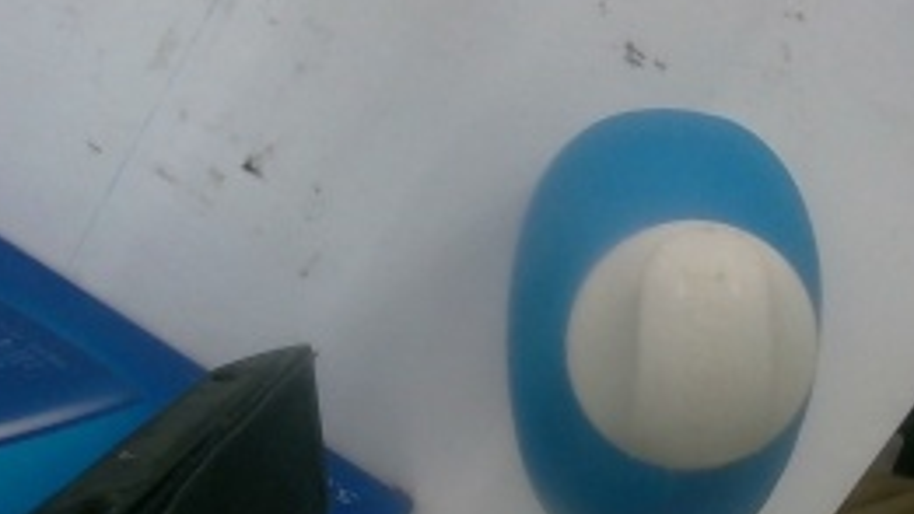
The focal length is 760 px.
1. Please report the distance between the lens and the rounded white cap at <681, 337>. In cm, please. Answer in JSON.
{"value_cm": 9.0}
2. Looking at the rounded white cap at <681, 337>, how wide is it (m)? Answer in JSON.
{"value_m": 0.032}
